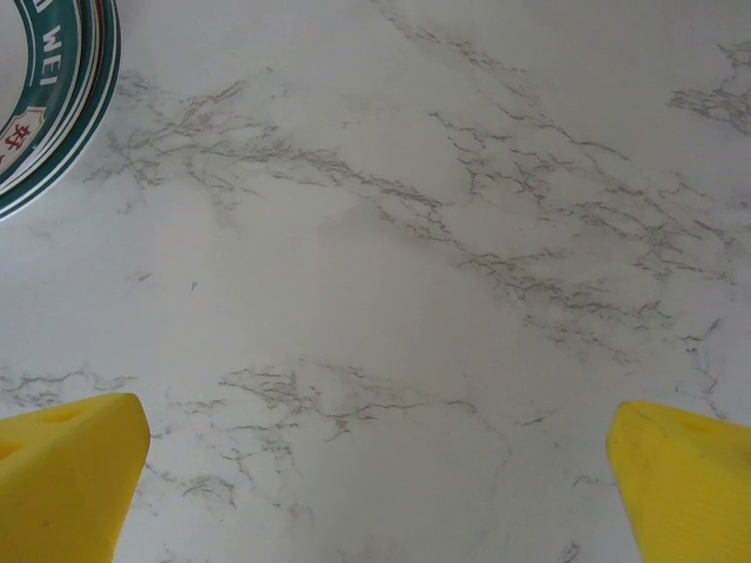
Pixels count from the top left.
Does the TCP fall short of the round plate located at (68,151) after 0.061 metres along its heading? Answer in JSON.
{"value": true}

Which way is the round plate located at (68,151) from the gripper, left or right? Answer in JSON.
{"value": "left"}

